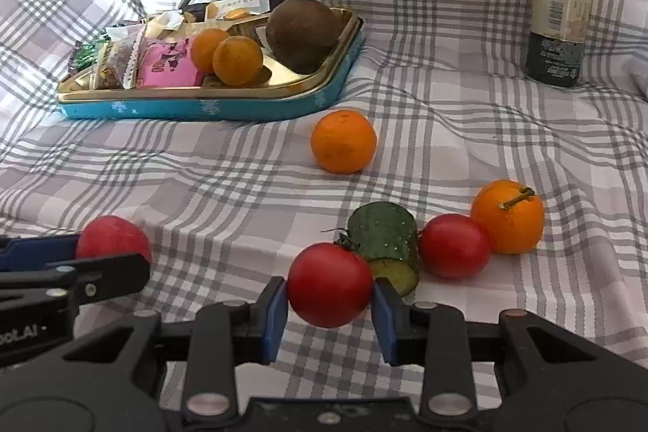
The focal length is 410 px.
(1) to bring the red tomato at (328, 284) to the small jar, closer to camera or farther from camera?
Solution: farther
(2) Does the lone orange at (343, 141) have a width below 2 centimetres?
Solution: no
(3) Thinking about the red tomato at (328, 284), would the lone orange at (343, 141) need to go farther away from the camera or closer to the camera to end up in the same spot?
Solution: closer
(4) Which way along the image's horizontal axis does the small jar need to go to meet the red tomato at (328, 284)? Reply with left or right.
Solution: left
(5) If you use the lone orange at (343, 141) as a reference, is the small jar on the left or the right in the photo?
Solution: right
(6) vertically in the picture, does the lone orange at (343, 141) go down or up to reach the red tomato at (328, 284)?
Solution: down
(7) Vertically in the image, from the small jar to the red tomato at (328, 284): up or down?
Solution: down
